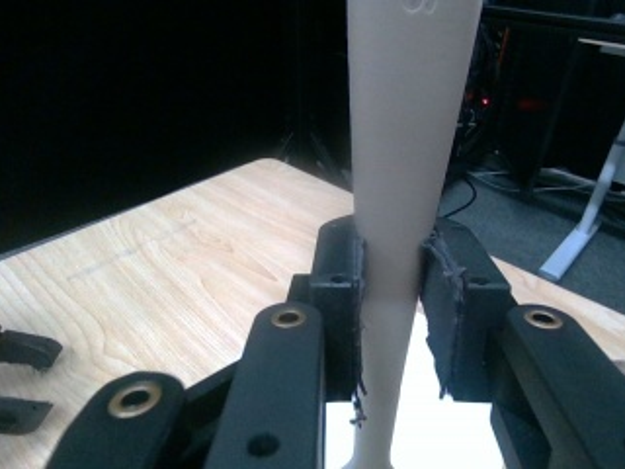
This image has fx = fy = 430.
How much is the distance from the pale handle at (405, 196) to the surface at (43, 221)? A rough figure will do.
Roughly 146 cm in a straight line.

What depth does the camera see the pale handle at (405, 196) at? A rough figure will do.
The depth is 8 cm.

If I drew a straight line from the surface at (90, 274) to the surface at (114, 258), how long would it be? A rough figure will do.
I get 3 cm.

Tell me if the surface at (90, 274) is beyond 95 cm from the camera.
No

What's farther from the viewpoint: the surface at (43, 221) or the surface at (504, 96)?
The surface at (504, 96) lies farther out.

What distance separates the surface at (541, 110) from the camera? A rough figure will do.
Looks like 162 cm.

I'm trying to tell which is farther from the camera, the surface at (114, 258) or the surface at (366, 227).
I think the surface at (114, 258).

